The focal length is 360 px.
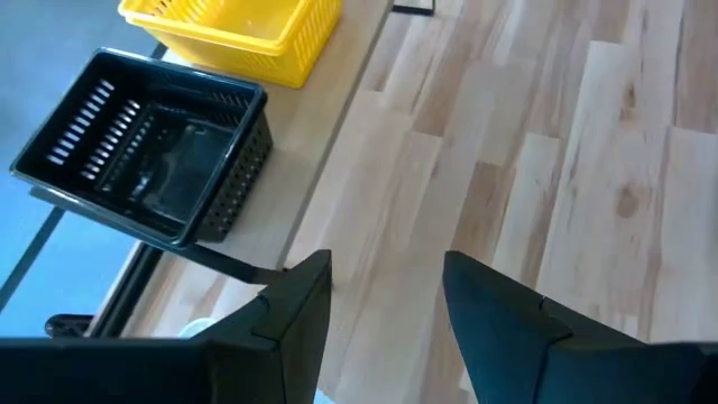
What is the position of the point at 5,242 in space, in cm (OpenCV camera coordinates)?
(-164.4, 17.3, 165.8)

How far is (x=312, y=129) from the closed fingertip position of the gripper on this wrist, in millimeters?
201

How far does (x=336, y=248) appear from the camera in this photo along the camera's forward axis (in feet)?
1.334

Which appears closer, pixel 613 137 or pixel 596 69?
pixel 613 137

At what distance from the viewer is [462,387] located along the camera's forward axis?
0.338m

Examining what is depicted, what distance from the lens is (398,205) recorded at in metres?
0.411

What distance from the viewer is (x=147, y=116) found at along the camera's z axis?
0.318 meters

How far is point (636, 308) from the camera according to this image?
33.4 centimetres

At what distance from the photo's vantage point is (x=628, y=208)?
0.366 meters

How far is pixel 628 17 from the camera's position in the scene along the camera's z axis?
444 mm

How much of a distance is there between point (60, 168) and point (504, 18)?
51.6 centimetres

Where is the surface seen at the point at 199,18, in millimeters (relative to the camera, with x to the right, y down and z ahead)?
(-157, -181, 348)

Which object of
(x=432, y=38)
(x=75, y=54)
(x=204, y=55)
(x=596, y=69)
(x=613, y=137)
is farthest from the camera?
(x=75, y=54)

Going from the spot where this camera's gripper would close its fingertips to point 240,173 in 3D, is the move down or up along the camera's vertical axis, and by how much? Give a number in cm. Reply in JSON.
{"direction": "up", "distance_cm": 4.1}

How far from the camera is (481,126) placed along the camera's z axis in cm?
42.8

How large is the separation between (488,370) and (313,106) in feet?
0.836

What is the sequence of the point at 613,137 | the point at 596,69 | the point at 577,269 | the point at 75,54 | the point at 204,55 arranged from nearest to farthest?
1. the point at 204,55
2. the point at 577,269
3. the point at 613,137
4. the point at 596,69
5. the point at 75,54

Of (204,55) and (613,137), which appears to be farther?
(613,137)

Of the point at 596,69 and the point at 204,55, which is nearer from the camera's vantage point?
the point at 204,55

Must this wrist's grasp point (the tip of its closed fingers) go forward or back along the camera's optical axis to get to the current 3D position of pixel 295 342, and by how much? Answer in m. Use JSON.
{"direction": "back", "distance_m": 0.045}

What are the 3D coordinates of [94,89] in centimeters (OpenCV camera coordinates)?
(-21.2, -9.2, 28.5)

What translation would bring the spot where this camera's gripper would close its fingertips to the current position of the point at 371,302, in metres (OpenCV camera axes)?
(0.000, 0.082, 0.270)

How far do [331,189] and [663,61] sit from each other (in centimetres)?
41.3

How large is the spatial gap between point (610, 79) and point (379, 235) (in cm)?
32.5

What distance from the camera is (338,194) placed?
16.92 inches

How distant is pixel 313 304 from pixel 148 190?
0.290 meters

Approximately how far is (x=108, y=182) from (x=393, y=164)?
0.927 ft
